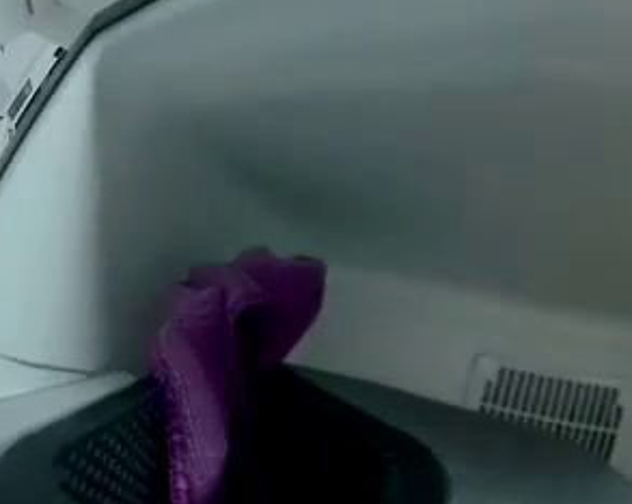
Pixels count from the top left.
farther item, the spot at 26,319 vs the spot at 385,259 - the spot at 385,259
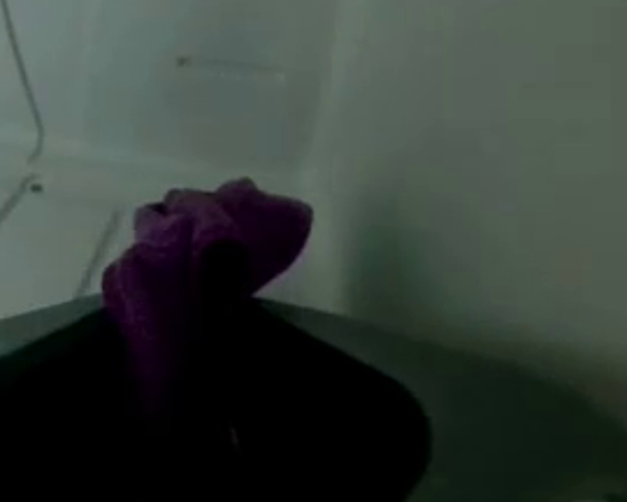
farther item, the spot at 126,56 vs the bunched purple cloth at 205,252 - the spot at 126,56
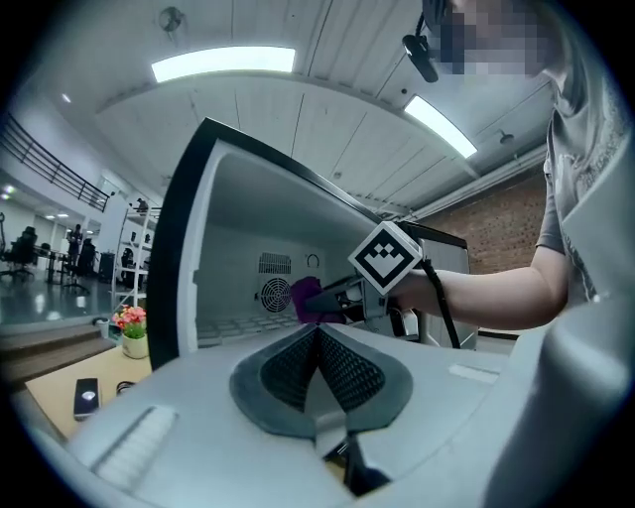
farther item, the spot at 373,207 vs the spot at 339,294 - the spot at 373,207
